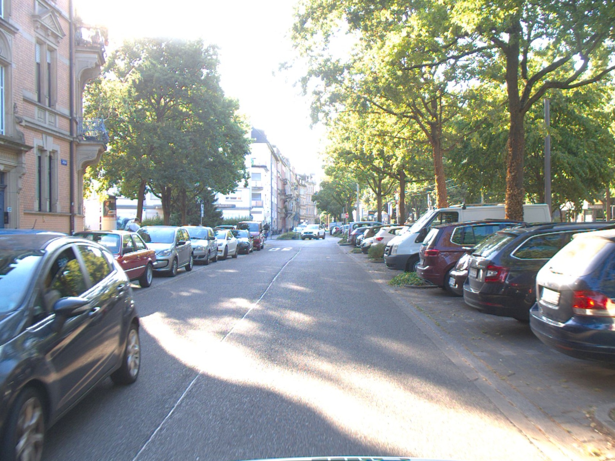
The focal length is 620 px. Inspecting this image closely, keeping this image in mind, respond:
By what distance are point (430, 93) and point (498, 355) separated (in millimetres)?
15756

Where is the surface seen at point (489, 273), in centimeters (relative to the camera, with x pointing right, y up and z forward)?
(252, -57, 851)

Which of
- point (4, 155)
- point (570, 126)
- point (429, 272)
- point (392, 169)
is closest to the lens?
point (429, 272)

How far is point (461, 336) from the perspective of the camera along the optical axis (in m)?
8.64

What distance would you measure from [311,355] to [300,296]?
6.19 meters

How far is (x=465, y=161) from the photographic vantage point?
39.1 meters

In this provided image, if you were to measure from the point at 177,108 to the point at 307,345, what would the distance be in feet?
127

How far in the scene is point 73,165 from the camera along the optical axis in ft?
81.3

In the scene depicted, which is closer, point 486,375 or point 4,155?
point 486,375

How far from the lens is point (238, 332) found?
891 centimetres

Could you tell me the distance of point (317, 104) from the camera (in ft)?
86.4

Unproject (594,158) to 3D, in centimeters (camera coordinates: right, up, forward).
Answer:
(1387, 330, 2950)

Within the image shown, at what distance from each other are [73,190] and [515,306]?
67.1 ft

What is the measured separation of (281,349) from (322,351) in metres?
0.51

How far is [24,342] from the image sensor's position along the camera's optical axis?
3891 millimetres

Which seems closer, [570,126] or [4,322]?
[4,322]

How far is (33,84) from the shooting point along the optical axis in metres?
21.7

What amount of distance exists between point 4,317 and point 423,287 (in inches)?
478

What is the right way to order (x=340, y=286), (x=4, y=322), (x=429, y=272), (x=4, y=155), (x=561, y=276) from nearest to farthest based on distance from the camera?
1. (x=4, y=322)
2. (x=561, y=276)
3. (x=429, y=272)
4. (x=340, y=286)
5. (x=4, y=155)

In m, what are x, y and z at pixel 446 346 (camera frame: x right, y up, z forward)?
(1.81, -1.45, 8.07)

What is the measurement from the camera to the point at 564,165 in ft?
92.6

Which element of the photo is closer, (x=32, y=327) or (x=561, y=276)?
(x=32, y=327)

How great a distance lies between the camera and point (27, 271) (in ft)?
20.4
